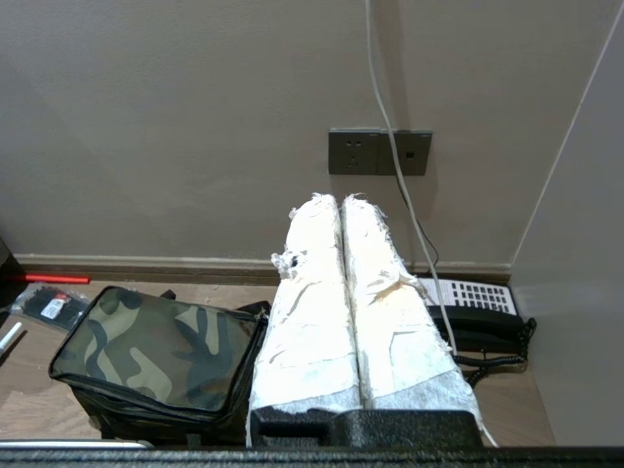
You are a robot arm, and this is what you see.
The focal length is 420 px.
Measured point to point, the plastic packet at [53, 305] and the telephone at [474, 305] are 0.94 m apart.
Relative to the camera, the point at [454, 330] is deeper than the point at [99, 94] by 0.13 m.
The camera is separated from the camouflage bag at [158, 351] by 0.67 m.
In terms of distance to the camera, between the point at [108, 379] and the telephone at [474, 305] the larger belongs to the telephone at [474, 305].
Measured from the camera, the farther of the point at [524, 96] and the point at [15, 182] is the point at [15, 182].
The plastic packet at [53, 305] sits 0.95 m from the camera.
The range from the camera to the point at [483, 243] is 0.88 m.
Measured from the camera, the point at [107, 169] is 0.80 m away.
